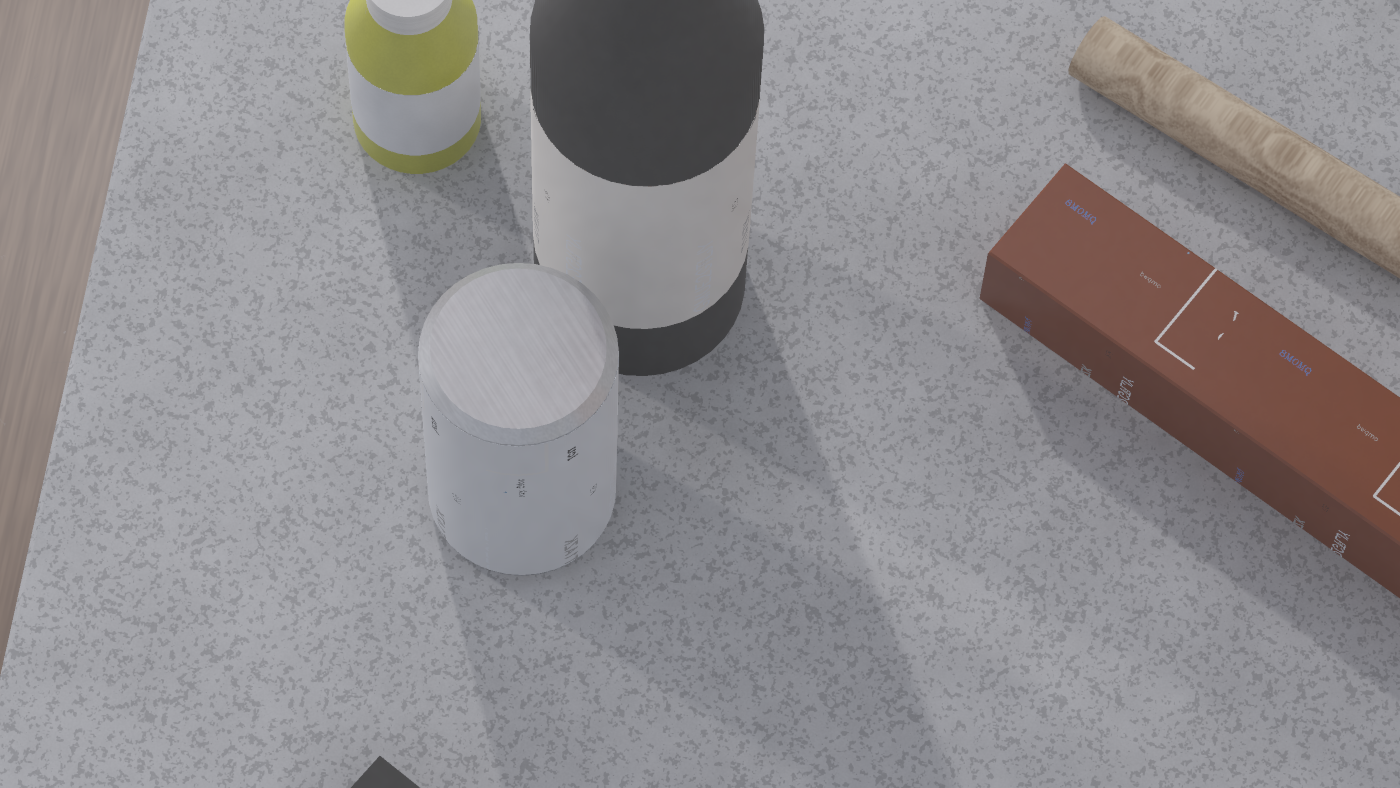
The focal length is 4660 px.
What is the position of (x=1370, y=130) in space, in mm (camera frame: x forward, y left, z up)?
(1709, -246, 97)

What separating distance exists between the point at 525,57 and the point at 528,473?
0.745 feet

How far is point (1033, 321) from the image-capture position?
1660 mm

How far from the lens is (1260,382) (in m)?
1.62

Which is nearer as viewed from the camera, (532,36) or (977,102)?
(532,36)

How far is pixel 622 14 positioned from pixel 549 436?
0.15 meters

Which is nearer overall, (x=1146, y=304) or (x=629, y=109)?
(x=629, y=109)

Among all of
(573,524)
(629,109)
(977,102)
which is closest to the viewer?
(629,109)

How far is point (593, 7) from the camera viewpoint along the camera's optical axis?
146.6 centimetres

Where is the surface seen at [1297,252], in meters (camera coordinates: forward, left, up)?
(1.687, -0.216, 0.051)

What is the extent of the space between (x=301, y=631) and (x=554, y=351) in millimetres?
159

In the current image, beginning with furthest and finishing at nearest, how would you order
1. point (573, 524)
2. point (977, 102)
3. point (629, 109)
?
point (977, 102), point (573, 524), point (629, 109)

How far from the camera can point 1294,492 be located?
63.92 inches

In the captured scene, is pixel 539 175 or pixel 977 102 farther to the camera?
pixel 977 102

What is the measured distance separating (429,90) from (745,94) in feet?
0.56

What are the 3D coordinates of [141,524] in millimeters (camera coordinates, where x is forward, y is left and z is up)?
(1633, 196, -46)

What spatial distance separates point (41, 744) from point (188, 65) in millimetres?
267

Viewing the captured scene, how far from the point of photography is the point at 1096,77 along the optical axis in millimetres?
1695

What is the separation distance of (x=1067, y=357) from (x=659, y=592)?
0.17 meters

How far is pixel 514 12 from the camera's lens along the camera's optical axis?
1.72 metres

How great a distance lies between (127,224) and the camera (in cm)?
168.0

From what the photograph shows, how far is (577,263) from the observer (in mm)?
1593

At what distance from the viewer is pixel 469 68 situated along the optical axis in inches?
64.70
